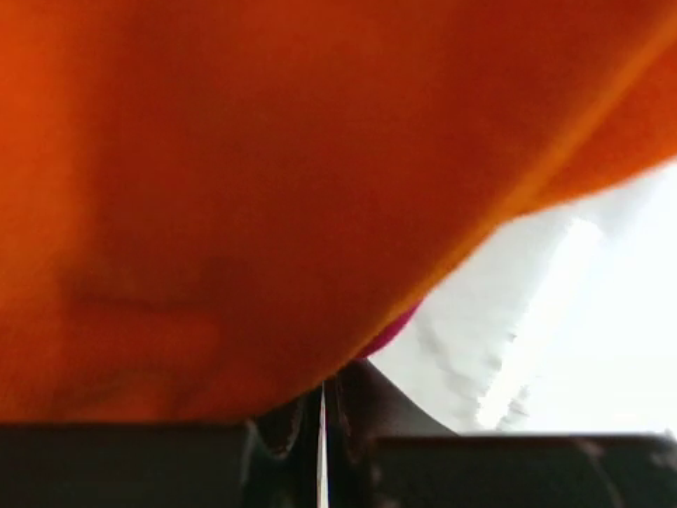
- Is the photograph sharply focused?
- No, the photograph is rather soft and blurry.
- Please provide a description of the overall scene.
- A large piece of orange fabric fills most of the view, with a small patch of magenta showing beneath its edge. Dark gripper parts extend along the bottom of the image, and a pale, shiny surface with a bright reflection is visible at the right.
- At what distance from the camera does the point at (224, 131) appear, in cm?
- about 11.9 cm
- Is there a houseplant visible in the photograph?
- No, there is no houseplant visible in the photograph.
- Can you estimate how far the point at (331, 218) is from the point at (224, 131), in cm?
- about 3.0 cm
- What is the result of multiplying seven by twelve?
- The result of multiplying seven by twelve is eighty-four.
